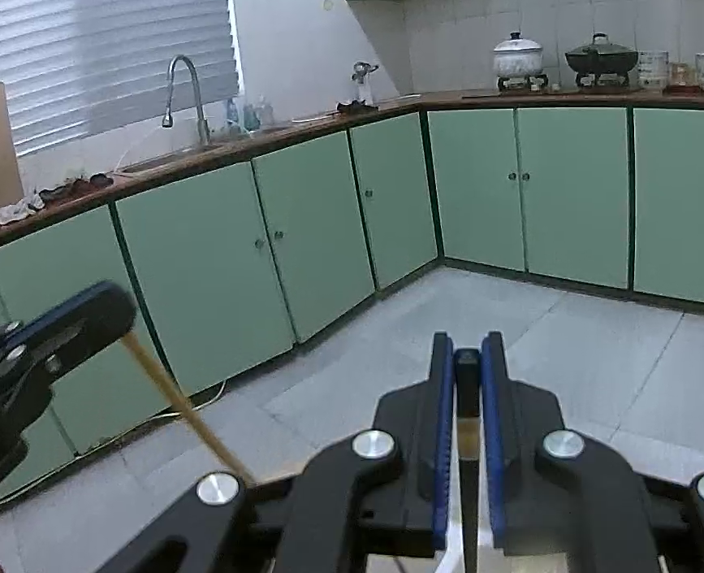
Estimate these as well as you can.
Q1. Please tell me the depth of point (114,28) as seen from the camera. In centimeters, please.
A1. 163.0

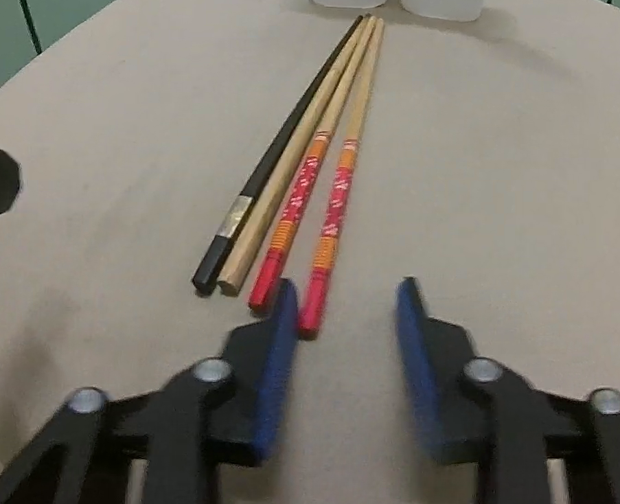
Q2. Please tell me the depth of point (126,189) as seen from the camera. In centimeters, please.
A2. 17.1

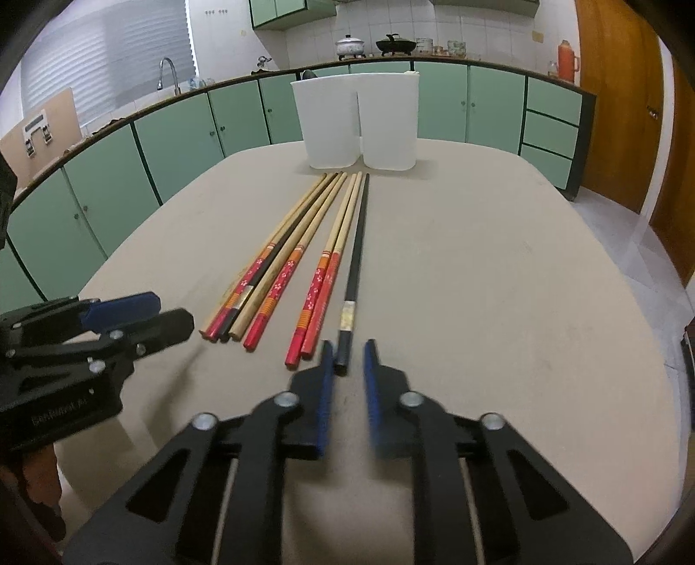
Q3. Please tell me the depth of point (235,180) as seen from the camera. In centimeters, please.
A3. 33.8

